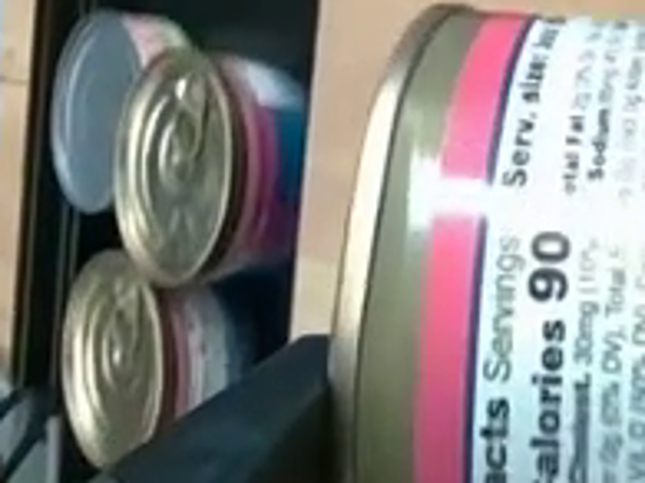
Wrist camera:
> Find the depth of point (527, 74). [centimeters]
Approx. 10.5 centimeters
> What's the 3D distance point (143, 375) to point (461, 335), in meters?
Approx. 0.341 meters
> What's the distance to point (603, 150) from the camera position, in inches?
Approx. 3.8 inches
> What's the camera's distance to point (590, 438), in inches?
Approx. 3.5 inches
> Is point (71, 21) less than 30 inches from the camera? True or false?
True
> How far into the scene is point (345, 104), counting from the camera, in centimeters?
Approx. 31.0 centimeters
